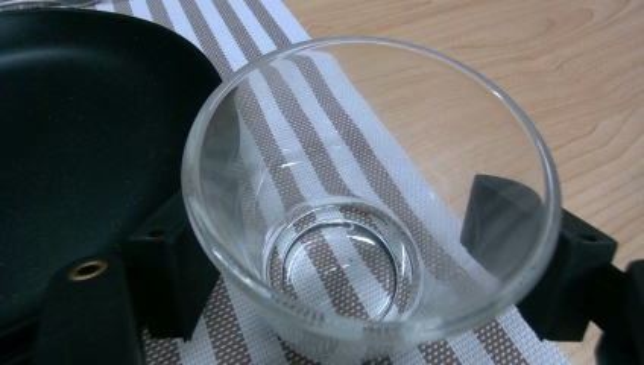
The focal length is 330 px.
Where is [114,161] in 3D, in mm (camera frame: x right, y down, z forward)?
(-101, -10, 160)

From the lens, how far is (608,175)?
6.71 inches

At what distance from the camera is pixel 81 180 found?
0.154 m

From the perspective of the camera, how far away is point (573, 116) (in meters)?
0.193

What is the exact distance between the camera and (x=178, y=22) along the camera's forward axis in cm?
23.7

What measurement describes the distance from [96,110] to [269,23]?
129 millimetres

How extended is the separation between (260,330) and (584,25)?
0.998ft

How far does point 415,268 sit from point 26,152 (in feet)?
0.625

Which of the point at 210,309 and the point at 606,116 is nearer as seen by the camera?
the point at 210,309

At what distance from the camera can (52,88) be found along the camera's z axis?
0.184m

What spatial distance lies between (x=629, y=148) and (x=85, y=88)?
1.002 ft

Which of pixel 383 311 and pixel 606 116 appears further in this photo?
pixel 606 116

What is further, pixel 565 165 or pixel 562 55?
pixel 562 55

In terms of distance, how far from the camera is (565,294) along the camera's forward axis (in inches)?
2.77

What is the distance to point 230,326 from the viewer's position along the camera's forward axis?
0.412ft

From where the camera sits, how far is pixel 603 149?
18.0 cm

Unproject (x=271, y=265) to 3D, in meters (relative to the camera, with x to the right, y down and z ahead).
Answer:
(-0.019, 0.030, 0.120)
